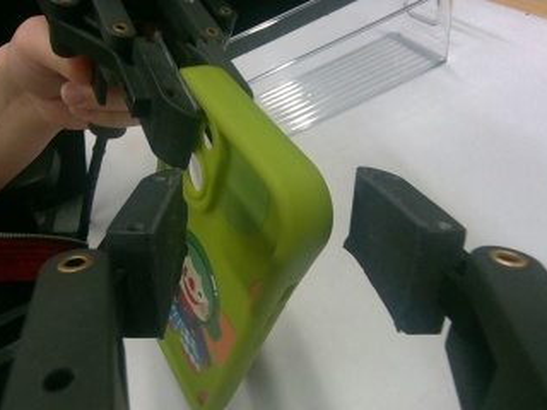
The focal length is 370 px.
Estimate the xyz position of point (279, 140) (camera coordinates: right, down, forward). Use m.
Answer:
(0.001, -0.018, 0.105)

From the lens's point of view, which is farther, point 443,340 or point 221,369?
point 443,340

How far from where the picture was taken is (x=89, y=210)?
1.149 ft

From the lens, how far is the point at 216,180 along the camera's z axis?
0.364 ft

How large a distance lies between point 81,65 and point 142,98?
0.08 m

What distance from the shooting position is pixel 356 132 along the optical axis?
1.144 feet

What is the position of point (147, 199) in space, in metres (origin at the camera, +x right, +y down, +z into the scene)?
(-0.029, -0.001, 0.084)

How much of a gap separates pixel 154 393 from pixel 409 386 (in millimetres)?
153

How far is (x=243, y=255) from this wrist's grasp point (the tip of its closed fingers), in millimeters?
13

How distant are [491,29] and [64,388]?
0.48m

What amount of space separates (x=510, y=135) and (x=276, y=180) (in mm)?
276

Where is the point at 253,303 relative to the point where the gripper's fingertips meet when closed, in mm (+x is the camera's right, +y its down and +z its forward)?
(-5, 24, 3)

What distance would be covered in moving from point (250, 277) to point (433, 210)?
0.184ft

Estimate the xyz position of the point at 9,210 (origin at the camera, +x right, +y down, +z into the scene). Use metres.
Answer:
(-0.274, 0.006, 0.362)

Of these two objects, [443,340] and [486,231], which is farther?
[486,231]

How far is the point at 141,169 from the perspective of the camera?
1.302 feet

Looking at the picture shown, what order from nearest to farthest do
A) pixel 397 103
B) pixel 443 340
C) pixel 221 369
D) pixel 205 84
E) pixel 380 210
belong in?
pixel 380 210 → pixel 205 84 → pixel 221 369 → pixel 443 340 → pixel 397 103

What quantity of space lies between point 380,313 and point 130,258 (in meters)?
0.19

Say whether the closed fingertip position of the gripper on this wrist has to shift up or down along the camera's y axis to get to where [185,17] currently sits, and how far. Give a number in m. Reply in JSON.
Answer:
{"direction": "up", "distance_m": 0.086}

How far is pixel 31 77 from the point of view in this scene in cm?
19.7

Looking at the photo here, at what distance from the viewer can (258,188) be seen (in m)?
0.10

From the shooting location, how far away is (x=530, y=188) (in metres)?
0.27

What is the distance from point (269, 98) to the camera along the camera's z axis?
419 mm

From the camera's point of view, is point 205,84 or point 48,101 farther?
point 48,101

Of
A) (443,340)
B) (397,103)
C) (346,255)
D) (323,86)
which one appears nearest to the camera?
(443,340)

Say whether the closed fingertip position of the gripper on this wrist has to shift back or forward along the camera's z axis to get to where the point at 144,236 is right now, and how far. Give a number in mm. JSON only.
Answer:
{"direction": "back", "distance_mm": 43}

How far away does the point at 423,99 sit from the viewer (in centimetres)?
35.6
